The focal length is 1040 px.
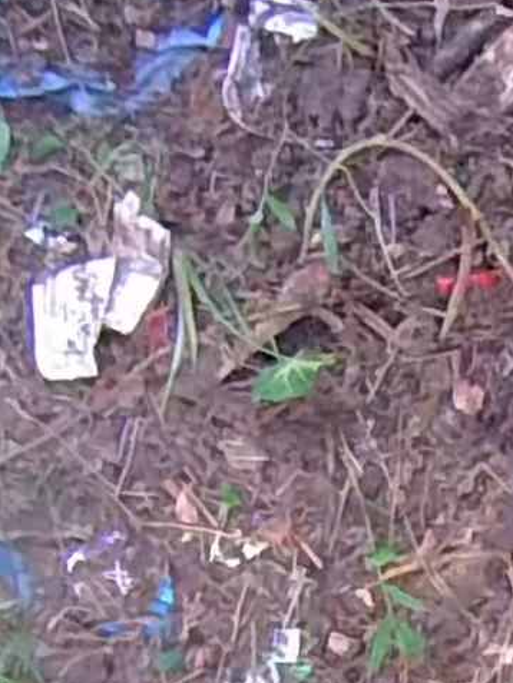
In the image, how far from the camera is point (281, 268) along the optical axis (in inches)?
32.98

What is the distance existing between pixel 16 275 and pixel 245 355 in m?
0.20

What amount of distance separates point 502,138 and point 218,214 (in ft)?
0.76

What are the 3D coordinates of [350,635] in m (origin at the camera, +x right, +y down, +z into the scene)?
(0.075, 0.236, 0.813)

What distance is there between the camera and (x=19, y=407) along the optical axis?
0.85 meters

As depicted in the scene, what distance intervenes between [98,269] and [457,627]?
15.70 inches

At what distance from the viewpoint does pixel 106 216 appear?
2.876 ft

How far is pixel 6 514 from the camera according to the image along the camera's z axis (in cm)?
83.6

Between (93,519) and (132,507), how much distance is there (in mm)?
32

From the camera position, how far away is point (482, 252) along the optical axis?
31.93 inches

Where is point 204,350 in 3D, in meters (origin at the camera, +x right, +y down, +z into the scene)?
(-0.040, 0.008, 0.831)

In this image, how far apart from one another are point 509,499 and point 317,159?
0.32 meters

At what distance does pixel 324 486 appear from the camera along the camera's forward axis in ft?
2.69

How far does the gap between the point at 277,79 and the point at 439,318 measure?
0.24 meters

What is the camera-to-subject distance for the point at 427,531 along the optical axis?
0.79 m

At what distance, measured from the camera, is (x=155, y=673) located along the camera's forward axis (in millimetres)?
837

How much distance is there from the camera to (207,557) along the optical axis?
833 mm

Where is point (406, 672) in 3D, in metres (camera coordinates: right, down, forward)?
(0.118, 0.262, 0.796)
